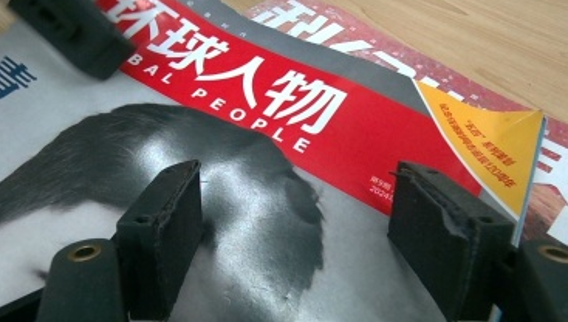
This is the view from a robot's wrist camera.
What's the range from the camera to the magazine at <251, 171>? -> Close to 100 mm.
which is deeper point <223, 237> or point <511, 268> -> Point <223, 237>, it's more distant.
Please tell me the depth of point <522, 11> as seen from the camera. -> I'd estimate 251 mm.
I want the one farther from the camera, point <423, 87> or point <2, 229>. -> Point <423, 87> is deeper.
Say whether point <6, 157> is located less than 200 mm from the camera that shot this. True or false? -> True
